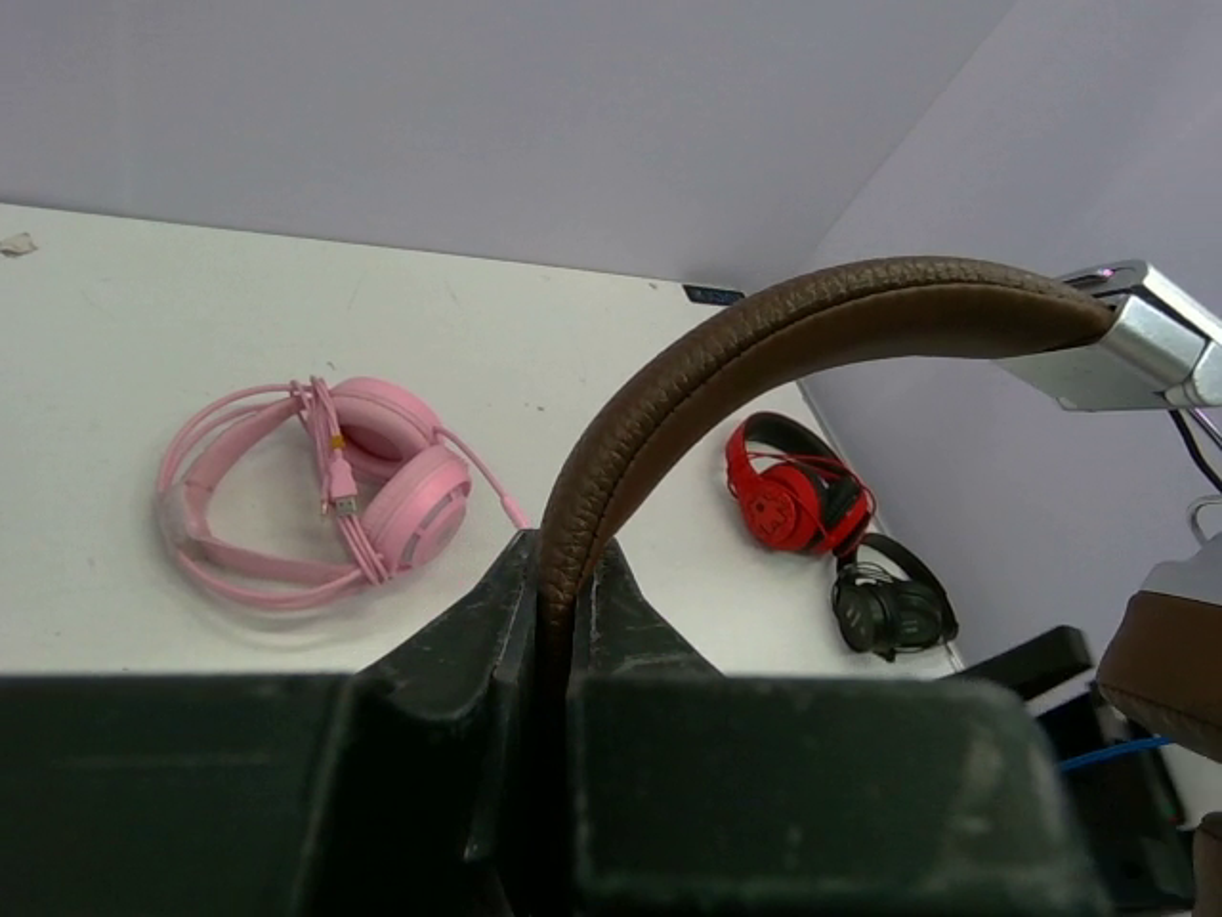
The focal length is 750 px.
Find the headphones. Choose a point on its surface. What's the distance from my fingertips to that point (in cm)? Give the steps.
Where the fingertips would meet: pixel (569, 550), depth ≈ 14.9 cm
Headphones: pixel (371, 430), depth ≈ 56.7 cm
Ahead = object depth − fingertip depth = 56.7 − 14.9 = 41.8 cm
Right of the fingertips ≈ -16.5 cm
Down from the fingertips ≈ -4.3 cm
Total distance = √(ahead² + right² + down²) = √(41.8² + (-16.5)² + (-4.3)²) = 45.1 cm
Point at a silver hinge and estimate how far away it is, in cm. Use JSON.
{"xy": [1156, 362], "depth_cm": 12.2}
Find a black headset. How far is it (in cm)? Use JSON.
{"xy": [888, 616], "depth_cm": 72.3}
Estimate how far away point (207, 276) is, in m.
0.69
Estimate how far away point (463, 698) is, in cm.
6.9
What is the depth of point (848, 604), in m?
0.75
